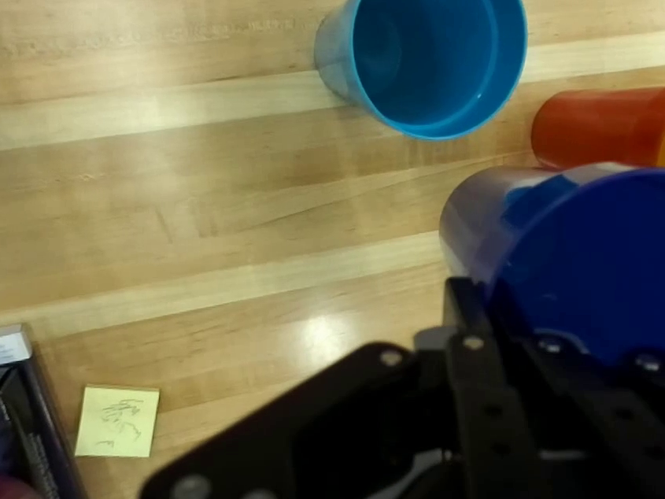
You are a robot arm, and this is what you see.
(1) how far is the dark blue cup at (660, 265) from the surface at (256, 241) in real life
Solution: ~292 millimetres
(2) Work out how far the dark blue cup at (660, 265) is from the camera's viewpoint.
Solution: ~192 millimetres
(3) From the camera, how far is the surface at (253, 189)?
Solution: ~419 millimetres
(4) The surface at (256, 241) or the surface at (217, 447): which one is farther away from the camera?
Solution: The surface at (256, 241)
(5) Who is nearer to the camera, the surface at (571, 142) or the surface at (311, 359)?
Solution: The surface at (571, 142)
